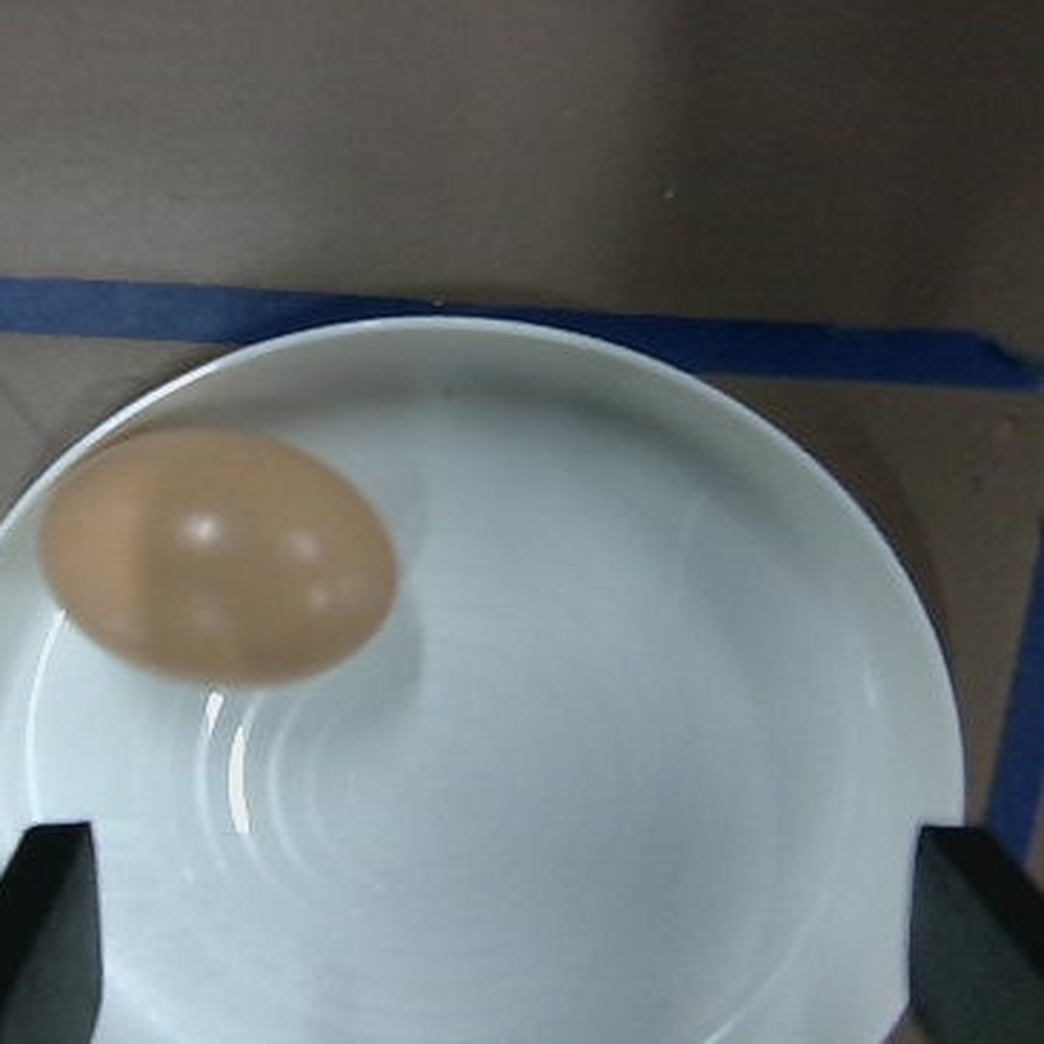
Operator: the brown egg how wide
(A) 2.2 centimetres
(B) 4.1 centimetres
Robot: (B) 4.1 centimetres
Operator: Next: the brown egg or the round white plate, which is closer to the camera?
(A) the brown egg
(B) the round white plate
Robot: (A) the brown egg
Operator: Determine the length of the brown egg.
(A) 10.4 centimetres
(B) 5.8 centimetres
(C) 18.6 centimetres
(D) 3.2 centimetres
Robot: (B) 5.8 centimetres
